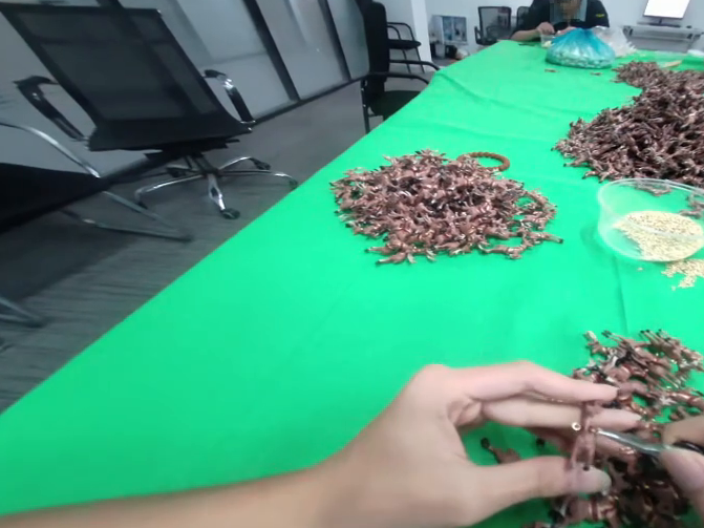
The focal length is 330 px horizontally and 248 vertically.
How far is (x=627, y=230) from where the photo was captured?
0.287 m

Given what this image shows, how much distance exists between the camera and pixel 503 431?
0.603 ft

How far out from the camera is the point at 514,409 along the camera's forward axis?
138 millimetres

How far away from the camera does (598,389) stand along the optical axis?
0.394 ft

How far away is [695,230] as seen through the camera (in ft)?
0.786

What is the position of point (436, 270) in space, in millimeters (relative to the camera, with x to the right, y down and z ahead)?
(75, 8, 322)

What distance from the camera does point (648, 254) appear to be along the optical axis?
0.257 metres

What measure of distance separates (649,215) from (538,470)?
35.6 cm

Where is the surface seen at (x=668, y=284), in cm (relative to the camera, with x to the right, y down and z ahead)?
(28.1, 2.5, 22.6)

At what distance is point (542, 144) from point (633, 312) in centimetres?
46.8

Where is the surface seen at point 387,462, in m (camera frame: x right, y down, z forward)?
(0.013, 0.106, 0.140)

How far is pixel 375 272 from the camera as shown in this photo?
0.341 metres

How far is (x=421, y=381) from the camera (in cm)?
14.7

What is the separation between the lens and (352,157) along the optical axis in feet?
1.829
